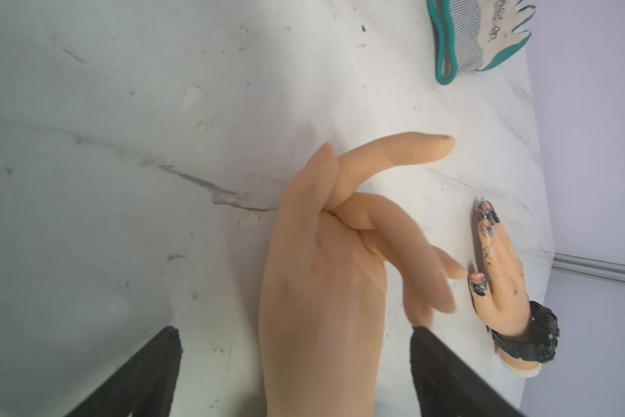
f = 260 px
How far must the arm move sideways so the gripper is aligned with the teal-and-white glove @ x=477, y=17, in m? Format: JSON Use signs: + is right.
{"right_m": 0.160}
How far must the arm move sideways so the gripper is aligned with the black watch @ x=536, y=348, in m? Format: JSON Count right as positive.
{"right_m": 0.281}
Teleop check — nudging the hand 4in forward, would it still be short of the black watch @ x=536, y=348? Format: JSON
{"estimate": true}
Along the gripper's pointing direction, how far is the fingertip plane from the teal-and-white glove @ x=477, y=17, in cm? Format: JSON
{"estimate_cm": 21.1}
